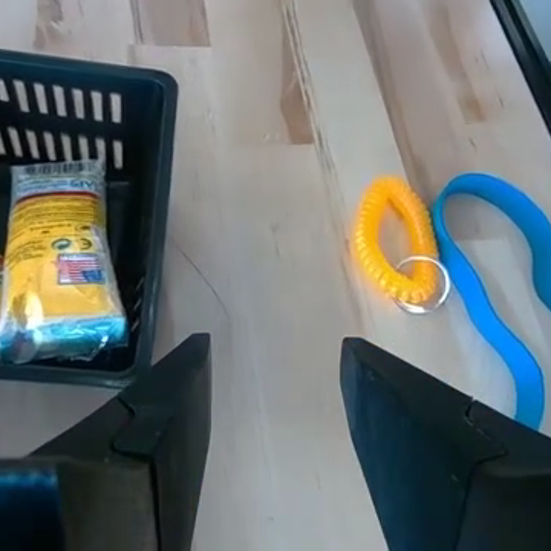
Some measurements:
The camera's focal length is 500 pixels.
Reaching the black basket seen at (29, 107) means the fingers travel 8.6 centimetres left, 5.3 centimetres up and 9.9 centimetres forward.
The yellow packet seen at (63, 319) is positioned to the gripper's left.
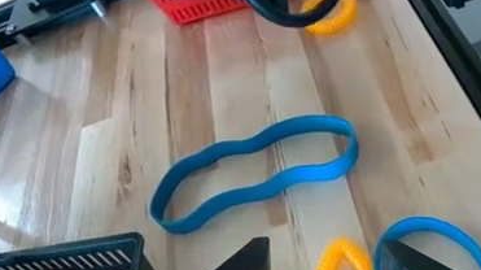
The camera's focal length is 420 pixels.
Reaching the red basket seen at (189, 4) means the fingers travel 10.6 centimetres left, 8.8 centimetres up and 34.8 centimetres forward.
